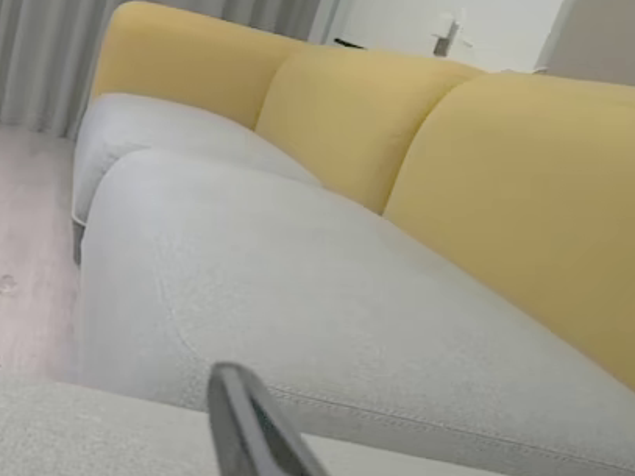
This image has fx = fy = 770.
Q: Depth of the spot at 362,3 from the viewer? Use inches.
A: 125.8 inches
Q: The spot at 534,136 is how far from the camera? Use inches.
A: 54.8 inches
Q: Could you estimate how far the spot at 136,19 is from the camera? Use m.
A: 2.766 metres
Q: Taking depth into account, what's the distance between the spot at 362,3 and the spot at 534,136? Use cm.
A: 195.0 centimetres
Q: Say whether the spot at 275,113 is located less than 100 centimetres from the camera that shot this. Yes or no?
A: No
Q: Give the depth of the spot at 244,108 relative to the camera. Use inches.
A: 112.2 inches
